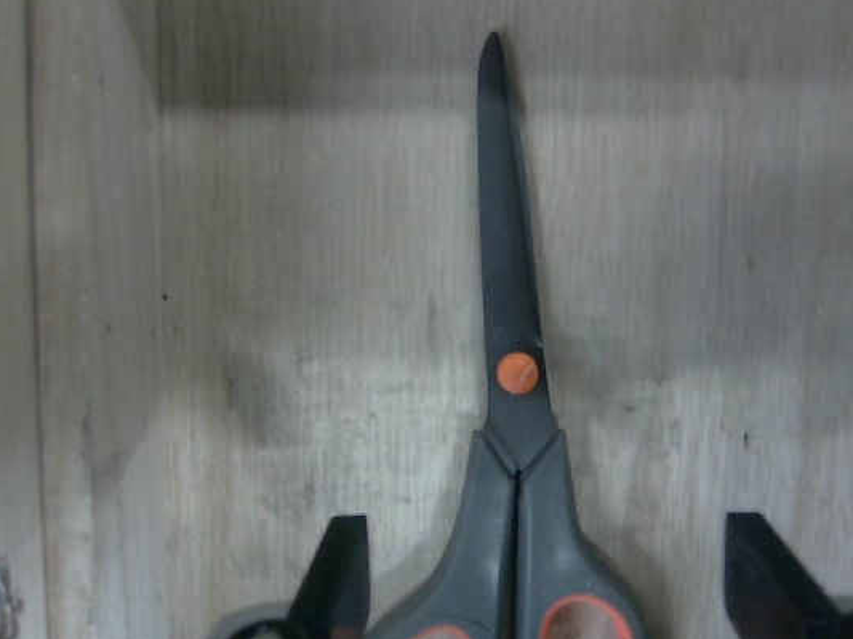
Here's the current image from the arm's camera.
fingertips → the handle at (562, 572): 1 in
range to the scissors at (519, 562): 7 in
